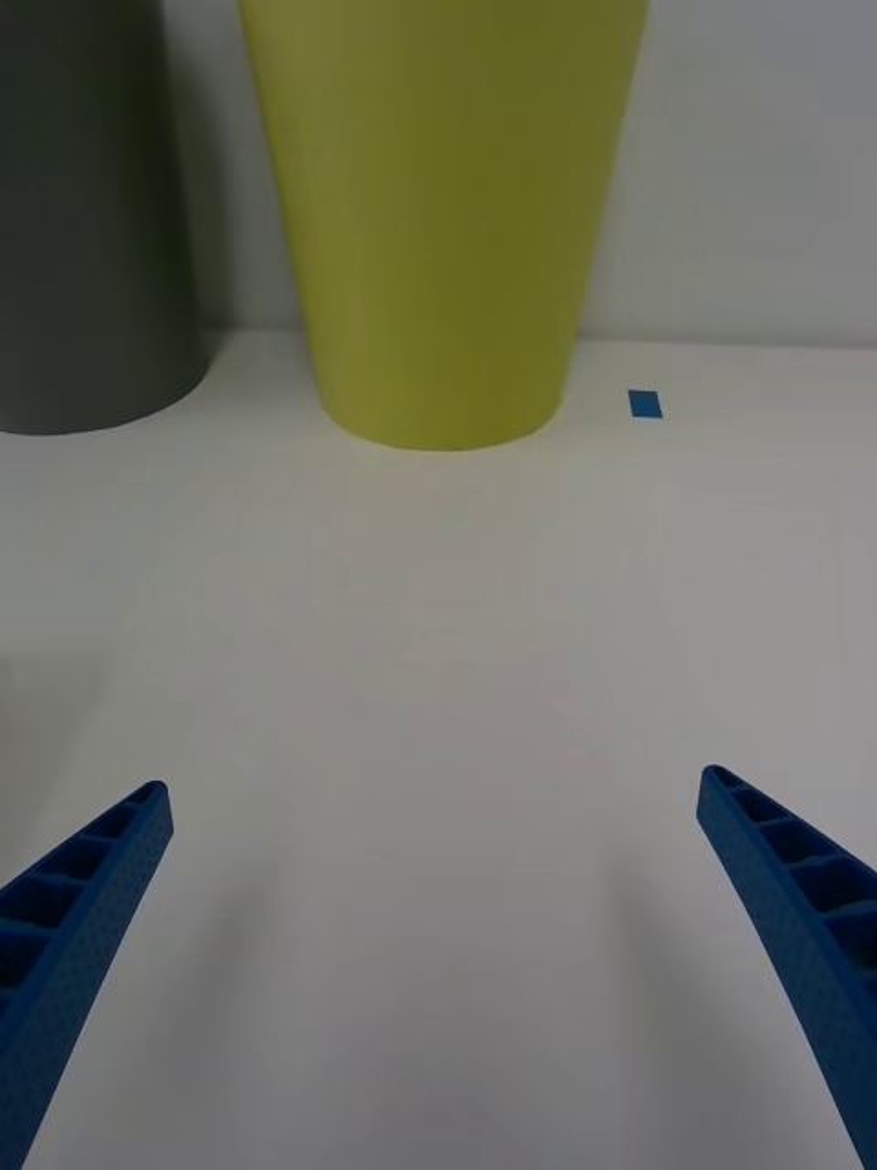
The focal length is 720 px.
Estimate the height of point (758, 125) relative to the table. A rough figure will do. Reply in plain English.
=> Its height is 6 inches.
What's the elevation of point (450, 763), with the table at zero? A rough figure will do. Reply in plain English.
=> Its height is 0 inches.
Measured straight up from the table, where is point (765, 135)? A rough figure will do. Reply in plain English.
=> Its height is 5 inches.
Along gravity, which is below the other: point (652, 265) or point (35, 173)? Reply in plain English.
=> Point (652, 265) is lower.
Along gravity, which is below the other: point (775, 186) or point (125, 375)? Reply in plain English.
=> It's point (125, 375).
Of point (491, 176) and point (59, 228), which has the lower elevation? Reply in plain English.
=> It's point (59, 228).
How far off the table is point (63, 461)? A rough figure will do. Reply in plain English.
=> Its height is 0 inches.
